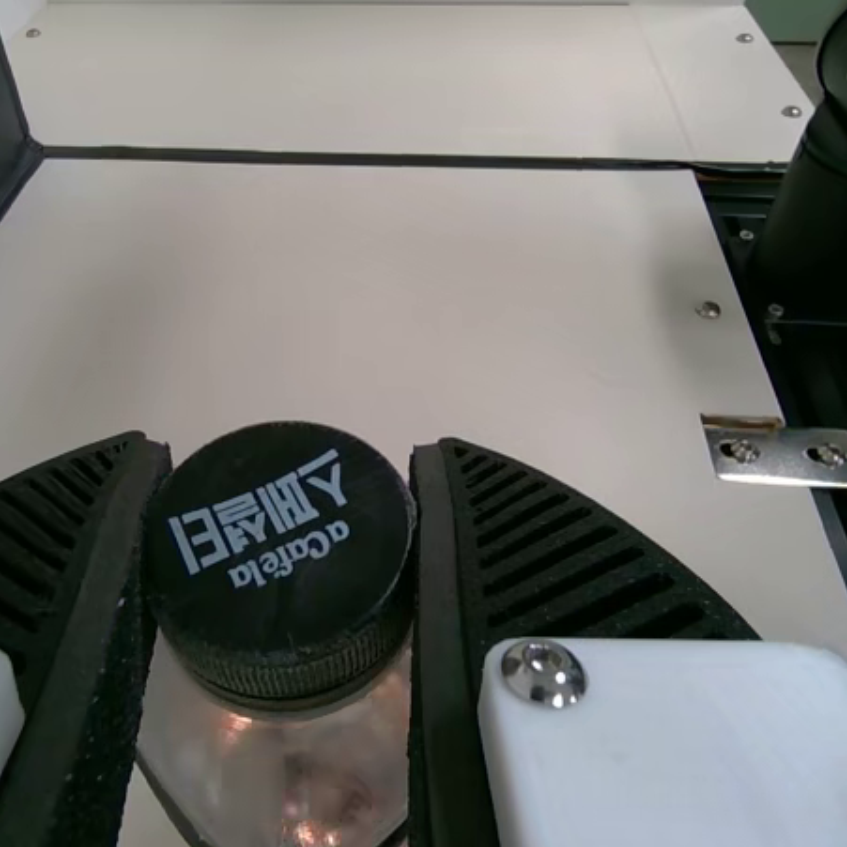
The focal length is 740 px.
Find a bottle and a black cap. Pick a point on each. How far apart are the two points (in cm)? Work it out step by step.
Bottle: pixel (273, 740), depth ≈ 11.4 cm
Black cap: pixel (280, 528), depth ≈ 10.6 cm
Gap in the image plane ≈ 3.5 cm
Depth gap = 11.4 - 10.6 = 0.8 cm
Straight-line distance = √(gap in the image plane² + depth gap²) = √(3.5² + 0.8²) = 3.6 cm
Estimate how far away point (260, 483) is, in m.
0.111
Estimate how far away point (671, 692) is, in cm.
6.5
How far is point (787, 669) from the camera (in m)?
0.067
